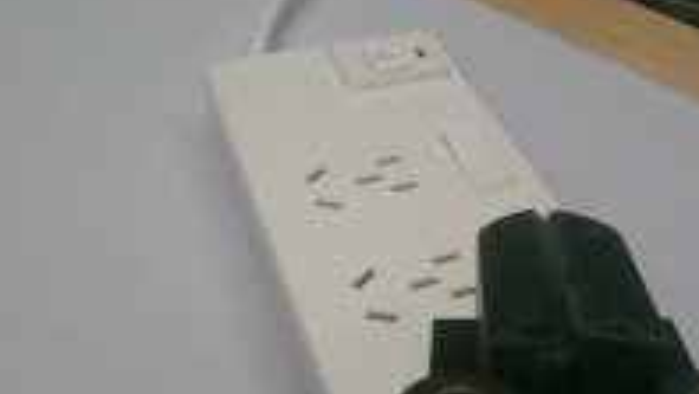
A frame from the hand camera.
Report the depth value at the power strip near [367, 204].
About 22.5cm
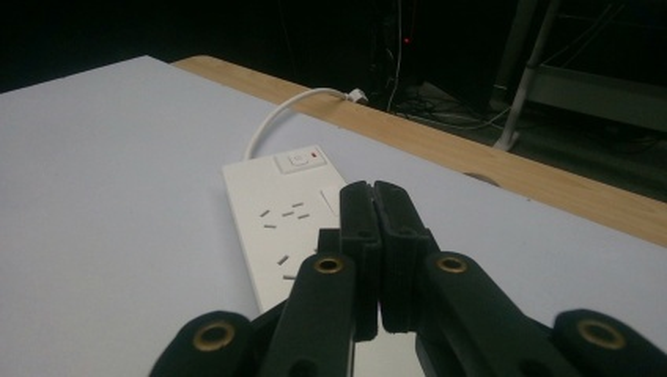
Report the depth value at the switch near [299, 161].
About 27.8cm
